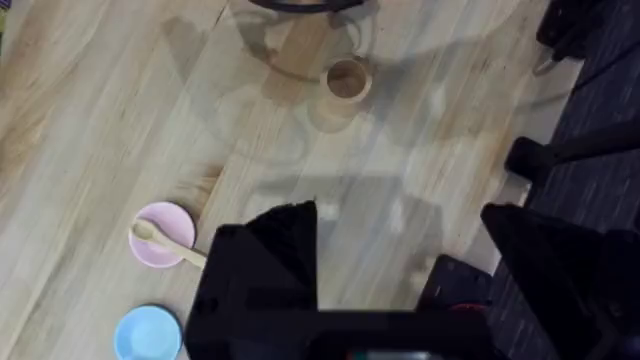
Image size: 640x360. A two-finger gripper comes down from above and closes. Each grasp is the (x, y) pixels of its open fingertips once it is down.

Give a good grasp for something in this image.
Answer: [[311, 80], [376, 94]]

